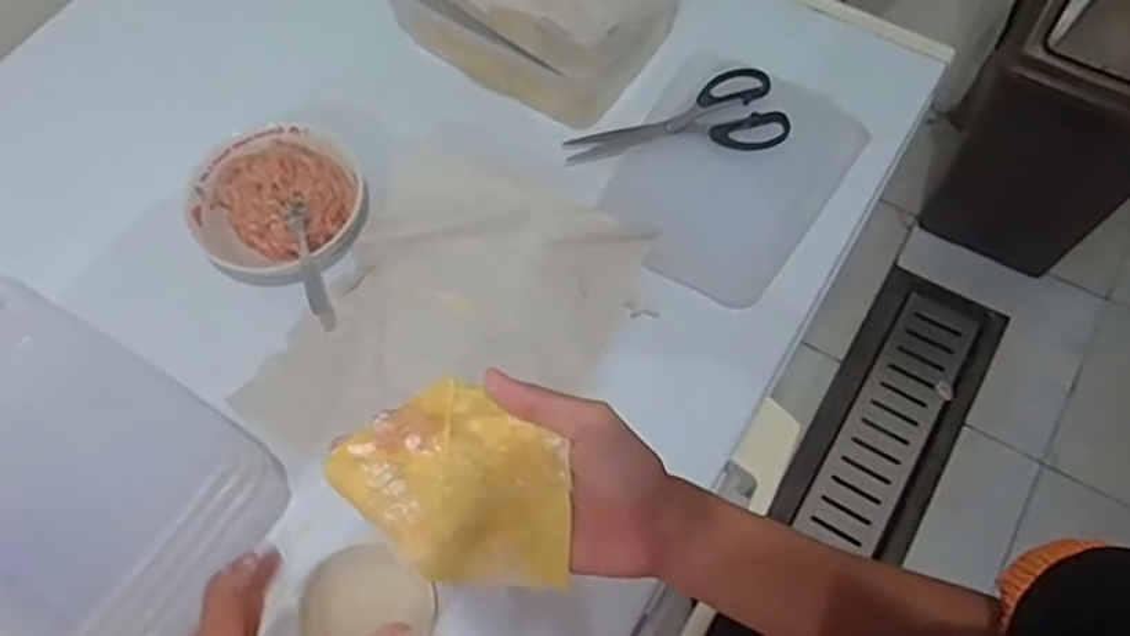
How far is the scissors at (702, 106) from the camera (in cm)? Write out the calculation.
Opposite edges: (561, 143), (790, 125)
True size across the line of sight ≈ 20.8 cm
Apparent size = √((790 − 561)² + (143 − 125)²) = 230 px
Focal length ≈ 810 px
Distance from the camera = focal length × true size / apparent size = 810 × 20.8 / 230 = 73.3 cm
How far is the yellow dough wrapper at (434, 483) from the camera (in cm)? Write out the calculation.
Opposite edges: (325, 476), (571, 476)
True size across the line of sight ≈ 12.1 cm
Apparent size = 571 − 325 = 246 px
Distance from the camera = focal length × true size / apparent size = 810 × 12.1 / 246 = 39.8 cm
